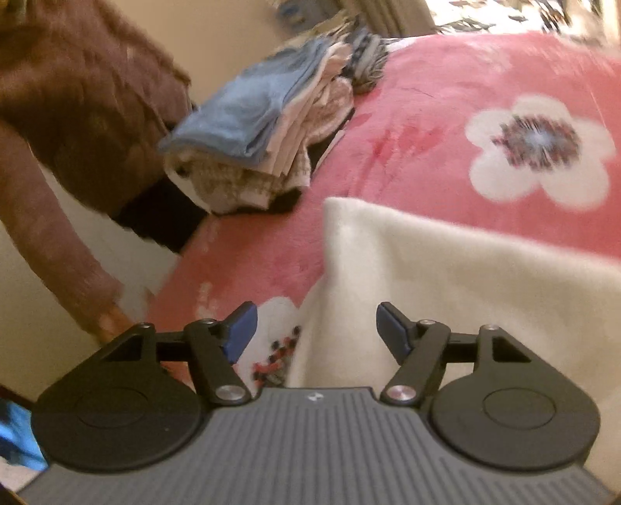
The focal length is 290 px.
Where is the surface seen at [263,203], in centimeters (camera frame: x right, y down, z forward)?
(-7.0, -7.9, 35.6)

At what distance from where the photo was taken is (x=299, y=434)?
0.047 m

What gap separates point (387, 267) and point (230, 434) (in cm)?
18.4

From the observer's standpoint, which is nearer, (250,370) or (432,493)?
(432,493)

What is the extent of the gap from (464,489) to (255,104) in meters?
0.361

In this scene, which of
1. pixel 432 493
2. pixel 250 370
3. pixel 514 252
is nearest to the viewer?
pixel 432 493

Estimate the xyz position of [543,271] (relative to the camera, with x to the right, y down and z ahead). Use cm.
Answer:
(15.6, 0.4, 15.7)

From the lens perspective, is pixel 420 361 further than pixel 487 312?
No

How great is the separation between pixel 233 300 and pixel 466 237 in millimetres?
258

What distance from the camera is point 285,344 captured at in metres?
0.269

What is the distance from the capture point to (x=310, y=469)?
0.039m

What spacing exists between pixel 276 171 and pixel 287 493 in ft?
1.062

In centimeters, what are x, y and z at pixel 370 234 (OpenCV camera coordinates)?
(4.0, -2.5, 22.3)

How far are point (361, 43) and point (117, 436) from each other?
1.948 ft

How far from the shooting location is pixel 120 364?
0.059 metres

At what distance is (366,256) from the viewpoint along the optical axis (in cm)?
21.8

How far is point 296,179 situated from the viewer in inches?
13.75

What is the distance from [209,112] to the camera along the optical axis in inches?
12.44

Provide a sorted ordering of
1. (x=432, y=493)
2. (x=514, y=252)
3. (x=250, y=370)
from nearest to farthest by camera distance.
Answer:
(x=432, y=493) < (x=514, y=252) < (x=250, y=370)

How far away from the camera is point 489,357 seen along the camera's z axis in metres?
0.068

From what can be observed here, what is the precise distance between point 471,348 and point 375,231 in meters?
0.149

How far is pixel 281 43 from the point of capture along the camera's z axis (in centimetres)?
127.8

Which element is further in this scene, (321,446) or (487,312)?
(487,312)
